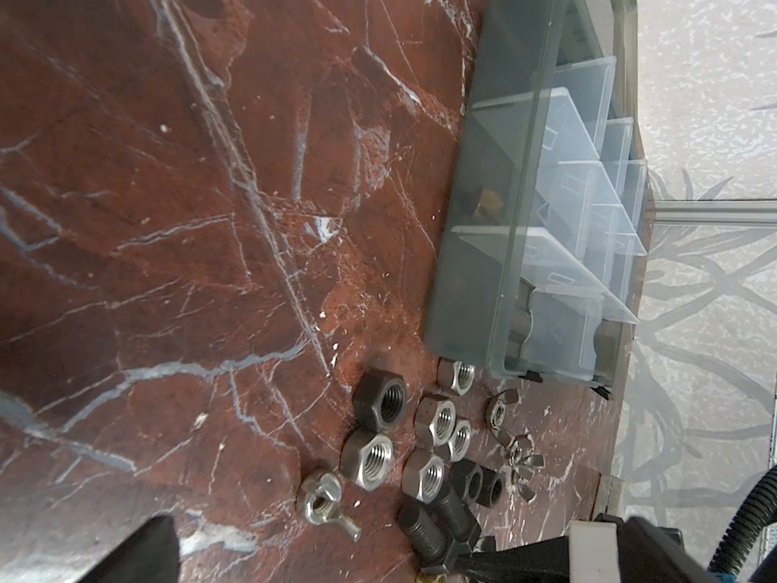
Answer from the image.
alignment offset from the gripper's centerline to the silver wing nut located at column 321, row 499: left 33 mm, down 69 mm
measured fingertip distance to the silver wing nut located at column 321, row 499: 103 mm
